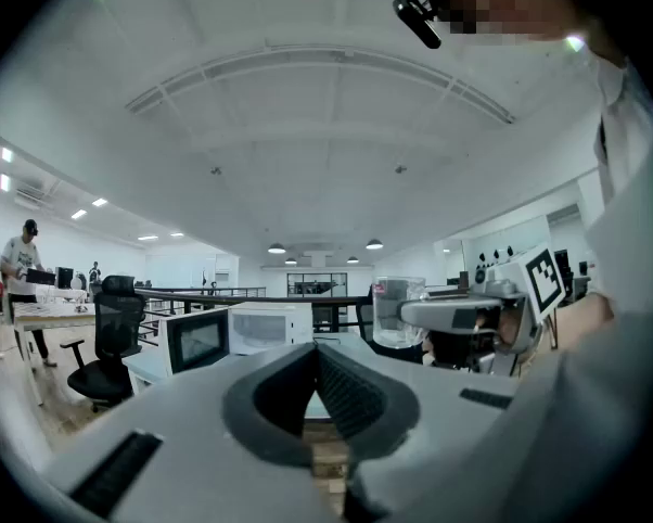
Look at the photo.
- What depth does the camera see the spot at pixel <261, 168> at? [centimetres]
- 304.5 cm.
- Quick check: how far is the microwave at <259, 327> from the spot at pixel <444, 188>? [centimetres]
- About 450.9 cm apart.
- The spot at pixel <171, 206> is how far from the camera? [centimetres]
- The spot at pixel <171, 206> sits about 214.4 cm away.
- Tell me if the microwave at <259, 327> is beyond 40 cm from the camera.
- yes
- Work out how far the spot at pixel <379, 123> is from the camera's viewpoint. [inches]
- Estimated at 86.7 in.
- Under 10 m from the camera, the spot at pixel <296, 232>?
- yes
